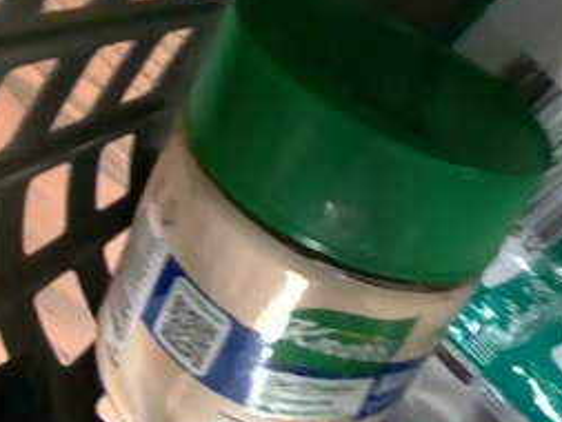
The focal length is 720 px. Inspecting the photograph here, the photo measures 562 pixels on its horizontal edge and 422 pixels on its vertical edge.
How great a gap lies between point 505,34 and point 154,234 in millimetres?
83

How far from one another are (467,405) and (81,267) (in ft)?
0.348

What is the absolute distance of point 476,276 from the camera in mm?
127

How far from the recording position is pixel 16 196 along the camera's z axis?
143mm

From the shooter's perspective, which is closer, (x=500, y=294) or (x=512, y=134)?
(x=512, y=134)

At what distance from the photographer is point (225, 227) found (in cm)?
11.9

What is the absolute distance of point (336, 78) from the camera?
0.367ft

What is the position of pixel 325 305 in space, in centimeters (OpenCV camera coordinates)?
(0.7, 1.5, 11.7)

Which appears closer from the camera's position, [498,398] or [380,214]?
[380,214]

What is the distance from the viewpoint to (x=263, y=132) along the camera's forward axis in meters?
0.109

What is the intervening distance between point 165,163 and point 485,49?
7.2 cm

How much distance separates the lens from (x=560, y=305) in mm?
164

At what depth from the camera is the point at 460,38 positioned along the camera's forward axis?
151 millimetres

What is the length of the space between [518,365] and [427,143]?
0.301 ft

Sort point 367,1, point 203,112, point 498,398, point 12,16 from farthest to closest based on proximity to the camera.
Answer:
point 498,398, point 367,1, point 203,112, point 12,16

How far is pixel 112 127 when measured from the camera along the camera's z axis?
6.34 inches

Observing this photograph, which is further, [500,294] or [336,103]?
[500,294]

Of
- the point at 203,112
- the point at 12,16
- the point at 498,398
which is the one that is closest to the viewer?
the point at 12,16

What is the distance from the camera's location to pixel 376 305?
117mm

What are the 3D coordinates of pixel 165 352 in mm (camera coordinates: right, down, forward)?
(-20, 25, 133)

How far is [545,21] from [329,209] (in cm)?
7.1

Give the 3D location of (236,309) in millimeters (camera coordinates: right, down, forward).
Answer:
(-7, 16, 122)

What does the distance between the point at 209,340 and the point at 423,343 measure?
0.123 ft
